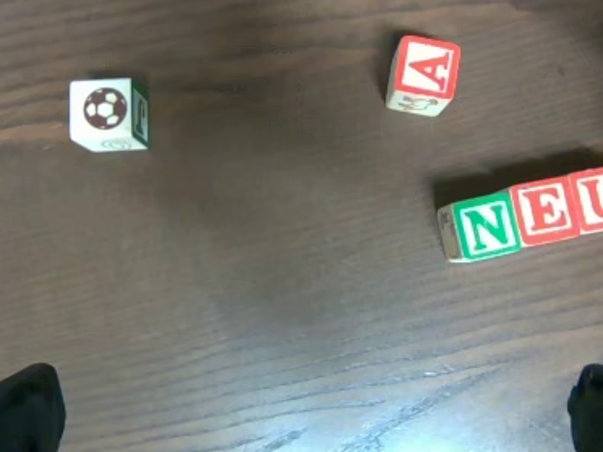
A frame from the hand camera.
Taken left-right from the claw, the cube at x=107, y=102 is located 98 mm to the left.
The gripper's remaining advance to be level with the cube at x=107, y=102 is 180 mm.
In the tool frame, the cube at x=107, y=102's up/down displacement from the approach line is 8 mm up.
